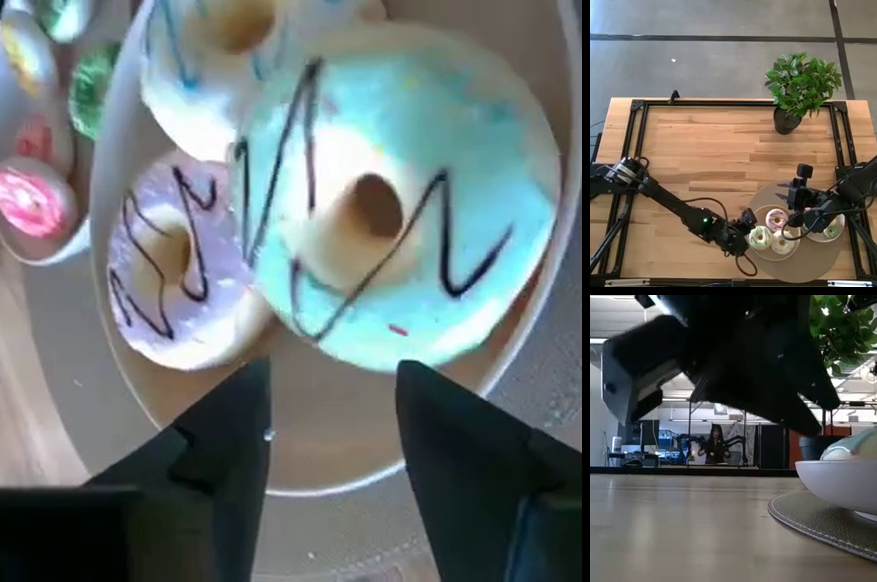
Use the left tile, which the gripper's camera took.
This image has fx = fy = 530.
What two moves in the plane at right angles to the fingers would put the TCP in line with the white donut at (207, 39)? Report lengths in inches. Positive means left and up.
(1.5, 3.0)
Along the gripper's forward direction, how far do the fingertips have left to the white donut at (207, 39)? Report lengths in inches.
3.4
In the gripper's frame of reference, is the beige plate at (333, 424) up or down from the jaws' axis, and how much? Report lengths in inches. Positive means up.
-2.0
In the picture from the camera on the wrist, what's the up/down difference between the large donut at (390, 211) and the gripper's direction line? Report lengths in inches. Positive means up.
1.2
